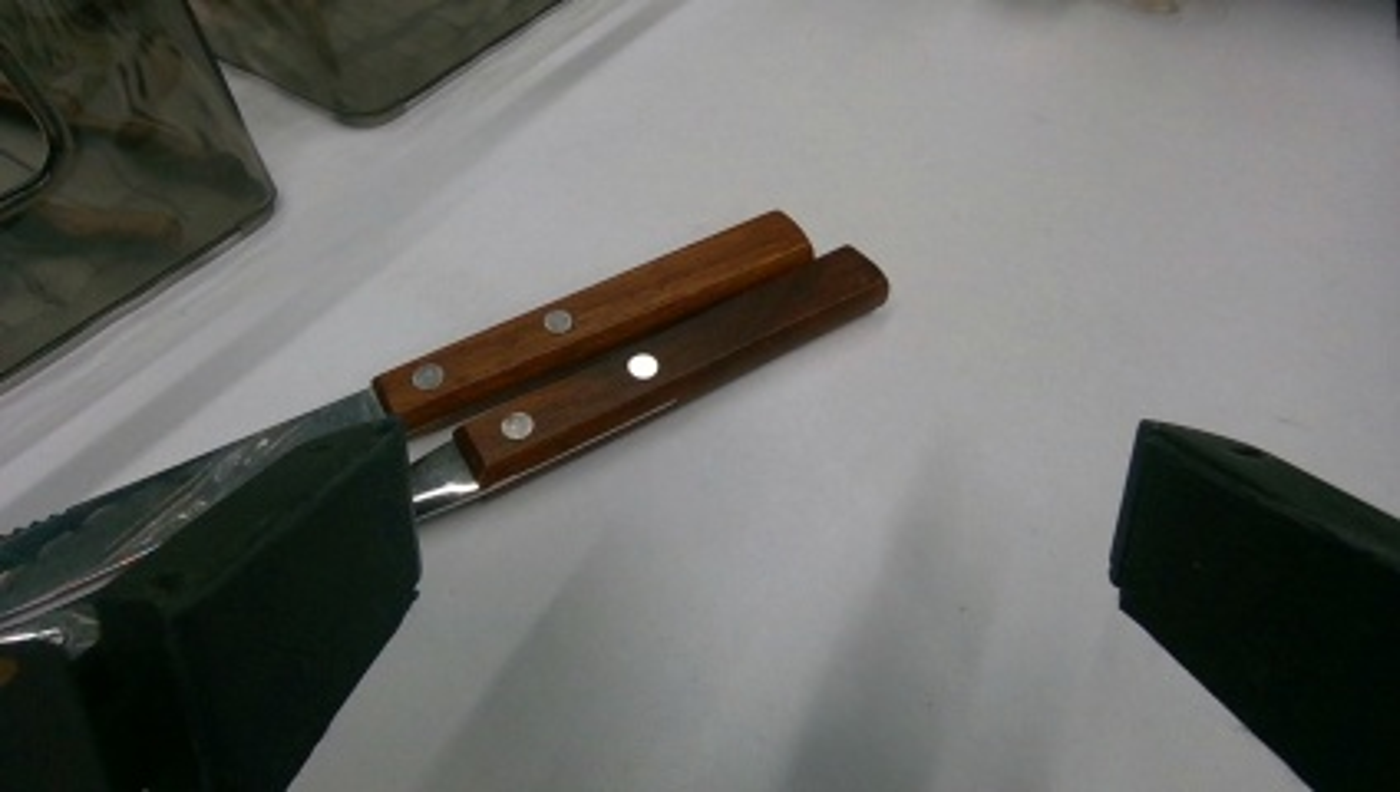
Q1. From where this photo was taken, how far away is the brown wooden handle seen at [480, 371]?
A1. ~13.7 centimetres

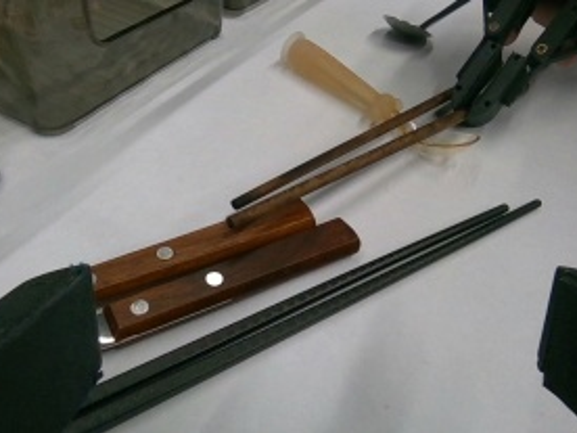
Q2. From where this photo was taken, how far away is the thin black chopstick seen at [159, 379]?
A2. ~14.1 centimetres

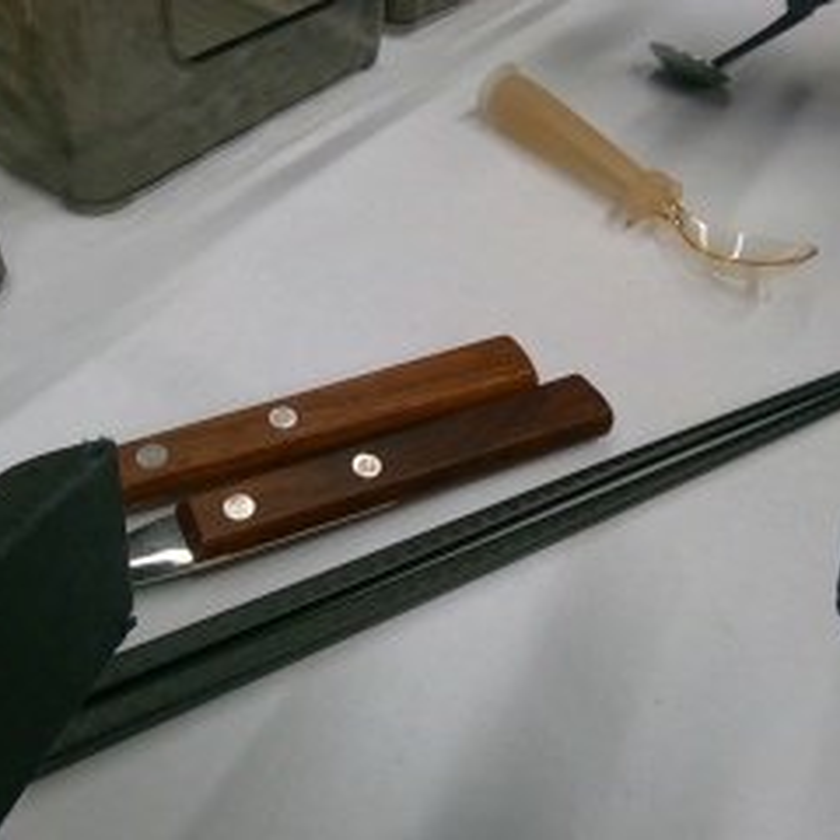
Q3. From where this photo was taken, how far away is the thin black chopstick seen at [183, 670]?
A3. ~12.9 centimetres

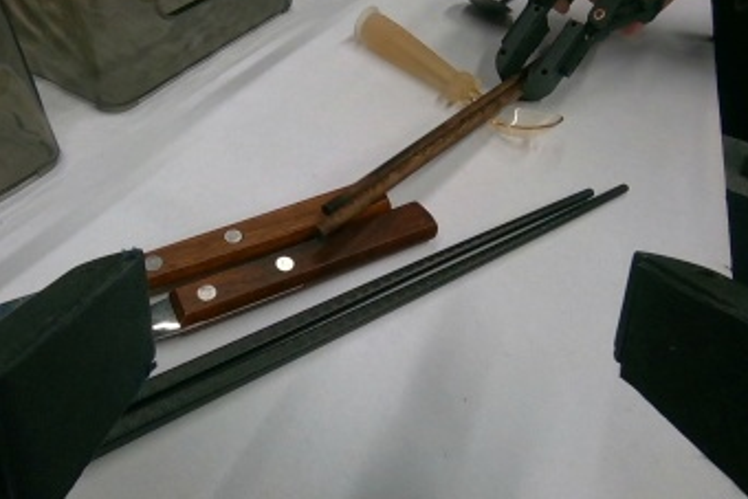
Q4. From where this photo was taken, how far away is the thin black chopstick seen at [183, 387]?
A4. ~13.6 centimetres

